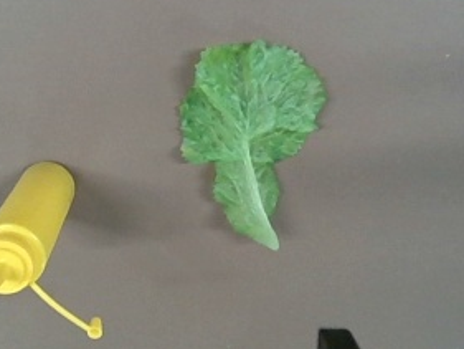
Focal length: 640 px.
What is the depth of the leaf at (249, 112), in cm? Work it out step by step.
Actual size ≈ 13.7 cm
Endpoints: (220, 202), (272, 44)
Apparent size = √((272 − 220)² + (202 − 44)²) = 166 px
Depth = focal length × actual size / apparent size = 640 × 13.7 / 166 = 52.8 cm
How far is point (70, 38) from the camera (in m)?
0.519
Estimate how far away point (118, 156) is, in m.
0.545
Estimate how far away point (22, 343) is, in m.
0.591
